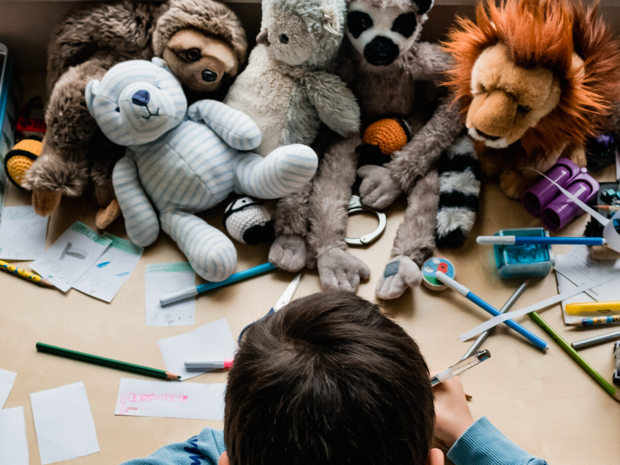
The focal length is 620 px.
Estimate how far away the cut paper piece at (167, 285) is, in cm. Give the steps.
Endpoints: (169, 262), (169, 326)
True span ~ 9.4 cm
Span in pixels = 326 - 262 = 64 px
Depth = focal length * true span / span in pixels = 620 * 9.4 / 64 = 91.1 cm
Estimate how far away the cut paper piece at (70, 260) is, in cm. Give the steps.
Endpoints: (94, 230), (47, 280)
True span ~ 10.5 cm
Span in pixels = sqrt((94 - 47)**2 + (280 - 230)**2) = 69 px
Depth = focal length * true span / span in pixels = 620 * 10.5 / 69 = 94.3 cm
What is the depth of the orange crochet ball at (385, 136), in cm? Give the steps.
Endpoints: (362, 135), (408, 135)
True span ~ 7.2 cm
Span in pixels = 408 - 362 = 46 px
Depth = focal length * true span / span in pixels = 620 * 7.2 / 46 = 97.0 cm
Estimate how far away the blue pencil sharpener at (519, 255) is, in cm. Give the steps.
Endpoints: (493, 252), (551, 252)
True span ~ 8.6 cm
Span in pixels = 551 - 493 = 58 px
Depth = focal length * true span / span in pixels = 620 * 8.6 / 58 = 91.9 cm
